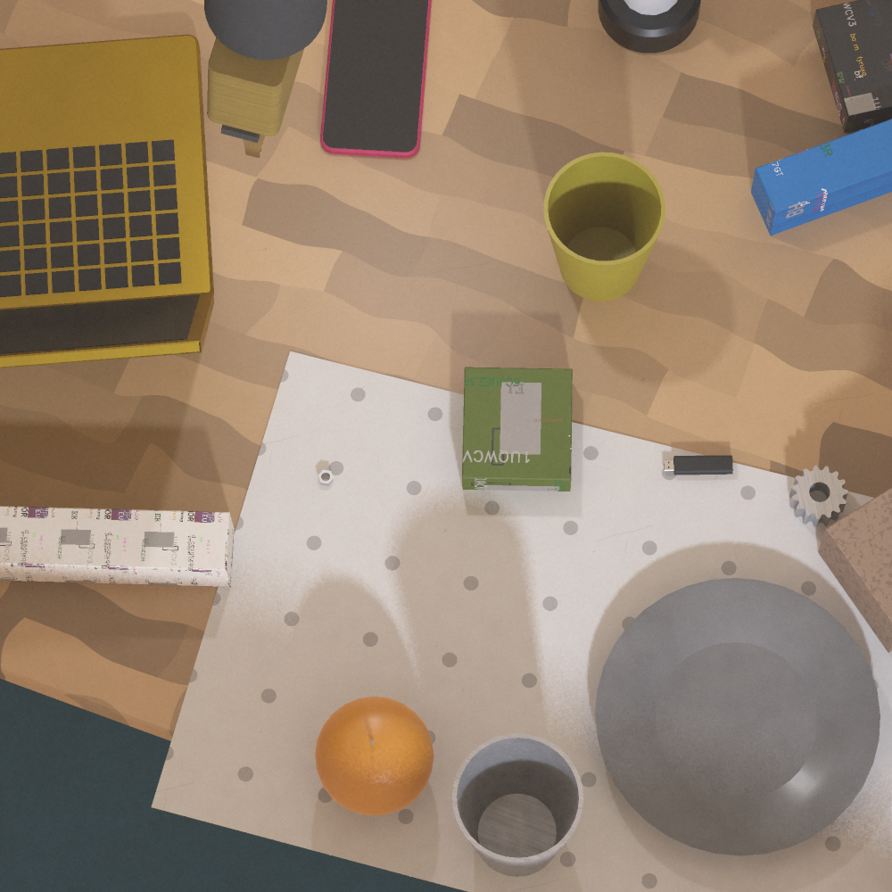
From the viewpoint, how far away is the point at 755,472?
2262mm

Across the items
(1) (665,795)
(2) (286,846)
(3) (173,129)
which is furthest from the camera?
(2) (286,846)

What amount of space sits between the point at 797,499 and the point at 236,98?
598mm

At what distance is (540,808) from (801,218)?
465 mm

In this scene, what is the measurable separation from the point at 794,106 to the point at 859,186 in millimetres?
94

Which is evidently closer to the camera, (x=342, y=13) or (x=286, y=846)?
(x=342, y=13)

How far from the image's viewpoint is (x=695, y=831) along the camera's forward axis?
2167 mm

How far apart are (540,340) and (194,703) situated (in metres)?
0.356

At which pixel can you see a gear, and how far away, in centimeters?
(813,507), 223.3 centimeters

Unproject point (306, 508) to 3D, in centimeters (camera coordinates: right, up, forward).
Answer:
(-9.7, -4.4, 225.9)

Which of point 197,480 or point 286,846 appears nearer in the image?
point 197,480

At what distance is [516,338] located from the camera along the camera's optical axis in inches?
90.46

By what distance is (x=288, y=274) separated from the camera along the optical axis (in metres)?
2.316

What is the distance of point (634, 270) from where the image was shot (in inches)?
88.53

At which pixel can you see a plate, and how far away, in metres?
(738, 716), 2.203 metres

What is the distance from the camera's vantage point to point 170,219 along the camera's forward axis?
231.7cm

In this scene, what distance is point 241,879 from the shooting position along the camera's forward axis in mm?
2790

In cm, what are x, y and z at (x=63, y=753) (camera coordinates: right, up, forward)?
(-33.4, -26.8, 282.8)

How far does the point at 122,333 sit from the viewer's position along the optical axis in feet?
7.095
